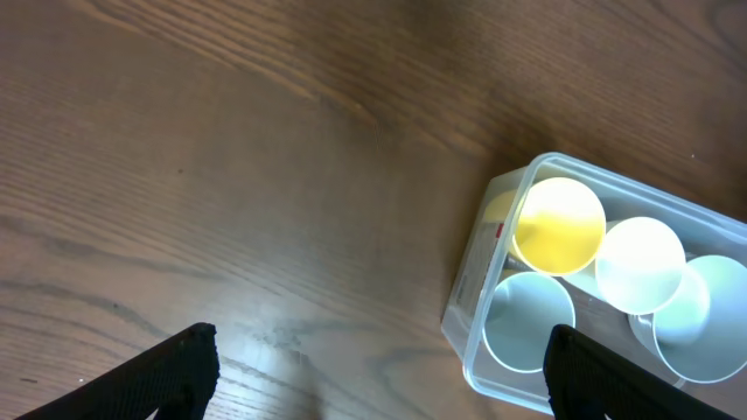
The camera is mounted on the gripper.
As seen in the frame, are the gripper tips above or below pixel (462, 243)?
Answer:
below
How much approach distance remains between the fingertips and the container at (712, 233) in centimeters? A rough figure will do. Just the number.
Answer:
22
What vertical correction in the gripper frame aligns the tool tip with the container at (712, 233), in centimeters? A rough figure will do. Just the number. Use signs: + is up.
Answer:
-9
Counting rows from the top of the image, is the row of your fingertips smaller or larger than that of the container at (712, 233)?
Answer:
larger
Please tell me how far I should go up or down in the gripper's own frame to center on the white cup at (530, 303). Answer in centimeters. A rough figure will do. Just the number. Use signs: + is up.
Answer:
-14
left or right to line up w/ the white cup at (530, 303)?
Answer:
right
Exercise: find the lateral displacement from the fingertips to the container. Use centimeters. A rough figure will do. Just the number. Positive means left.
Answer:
-30
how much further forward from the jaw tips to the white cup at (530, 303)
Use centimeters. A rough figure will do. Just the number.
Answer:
18
